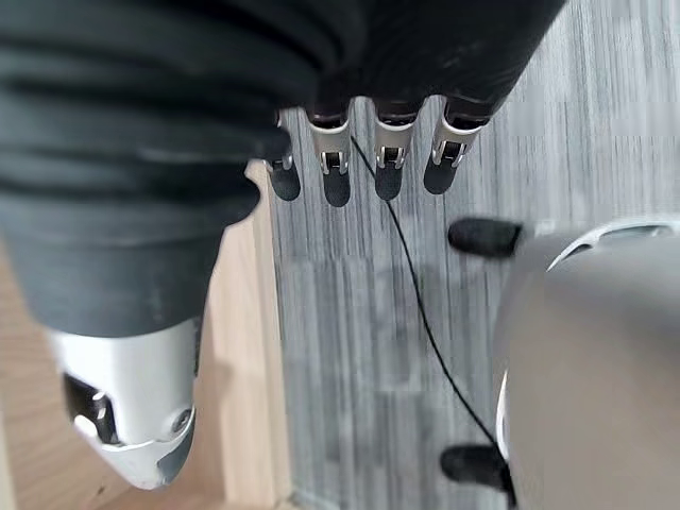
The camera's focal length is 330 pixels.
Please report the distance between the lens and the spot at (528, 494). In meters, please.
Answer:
0.180
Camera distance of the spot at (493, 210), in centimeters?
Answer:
56.1
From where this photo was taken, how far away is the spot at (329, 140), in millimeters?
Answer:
149
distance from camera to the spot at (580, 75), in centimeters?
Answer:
51.5
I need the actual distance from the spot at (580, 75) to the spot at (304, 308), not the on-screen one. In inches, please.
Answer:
23.3
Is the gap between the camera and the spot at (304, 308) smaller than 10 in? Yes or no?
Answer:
no
